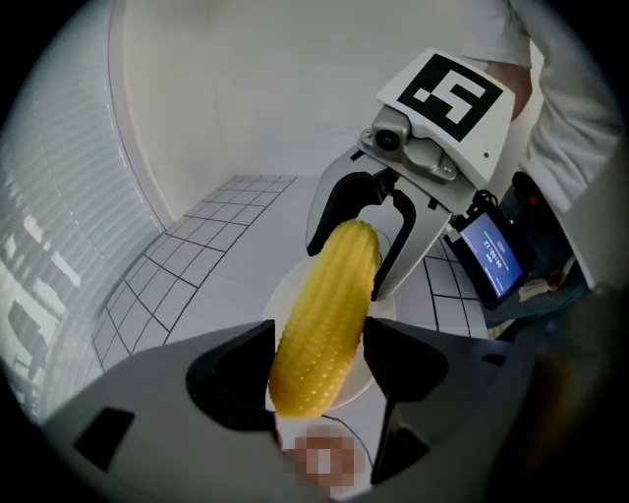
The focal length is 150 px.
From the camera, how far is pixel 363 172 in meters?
0.113

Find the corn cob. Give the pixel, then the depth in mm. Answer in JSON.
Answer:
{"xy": [325, 294], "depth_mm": 97}

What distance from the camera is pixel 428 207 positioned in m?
0.088

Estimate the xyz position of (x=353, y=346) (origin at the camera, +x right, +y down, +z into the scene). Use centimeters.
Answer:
(2.4, 6.2, 8.4)

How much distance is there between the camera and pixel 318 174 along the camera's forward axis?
0.407 meters

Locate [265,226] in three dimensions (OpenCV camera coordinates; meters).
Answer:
(-0.090, -0.042, 0.256)

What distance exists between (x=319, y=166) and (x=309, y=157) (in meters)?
0.040

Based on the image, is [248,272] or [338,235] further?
[248,272]

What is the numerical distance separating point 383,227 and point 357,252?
0.575ft

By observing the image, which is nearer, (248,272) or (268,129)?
(248,272)

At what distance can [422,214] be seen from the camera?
0.294 feet

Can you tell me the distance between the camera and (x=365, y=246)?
11.1 centimetres

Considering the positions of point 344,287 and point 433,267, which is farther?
point 433,267

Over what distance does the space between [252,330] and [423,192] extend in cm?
13.9

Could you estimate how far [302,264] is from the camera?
7.44 inches

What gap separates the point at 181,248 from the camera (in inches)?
8.70

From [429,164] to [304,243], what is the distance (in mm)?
183

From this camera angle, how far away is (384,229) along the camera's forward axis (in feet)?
0.805
